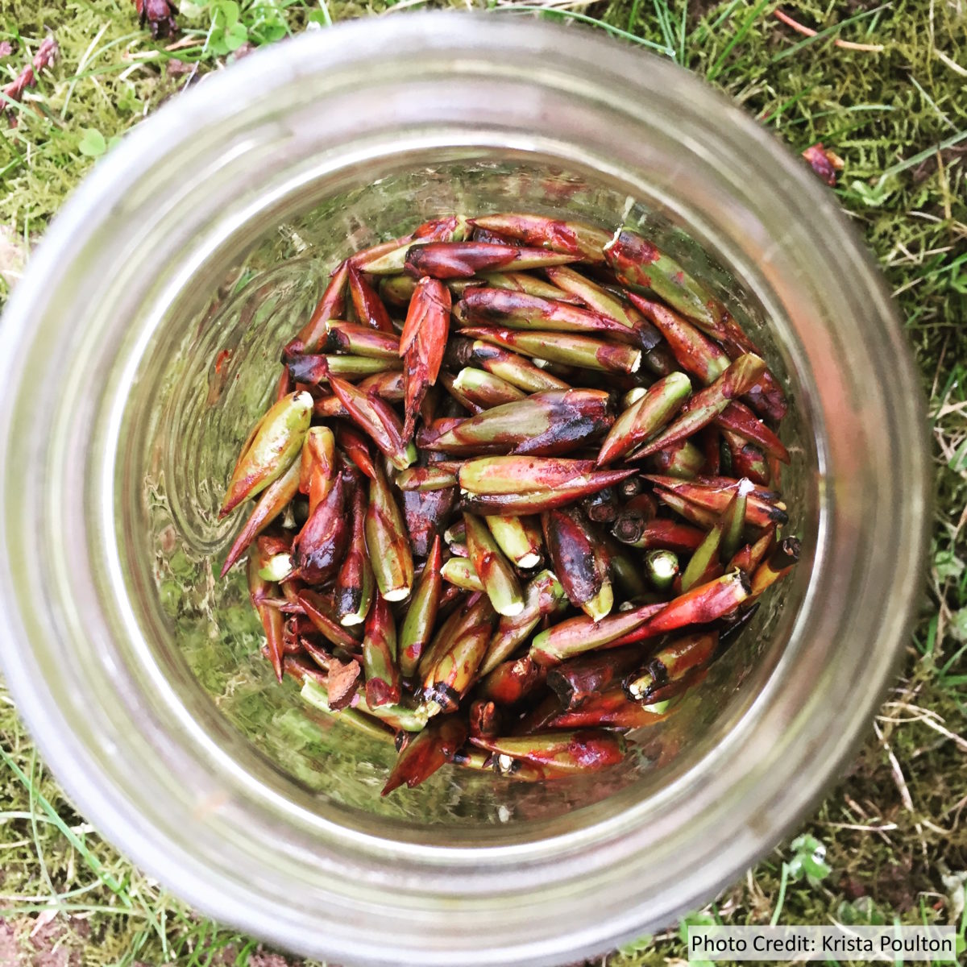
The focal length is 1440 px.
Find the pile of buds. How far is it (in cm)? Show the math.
Pixel: (511, 494)
Opposite edges: (385, 789), (656, 247)
Span in the image = sqrt((656 - 385)^2 + (789 - 247)^2) = 606 px
True span: about 7.5 cm
Distance from the camera = focal length * true span / span in the image = 1440 * 7.5 / 606 = 17.8 cm
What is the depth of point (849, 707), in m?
0.17
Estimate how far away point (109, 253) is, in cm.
16.6
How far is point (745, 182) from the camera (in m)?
0.17
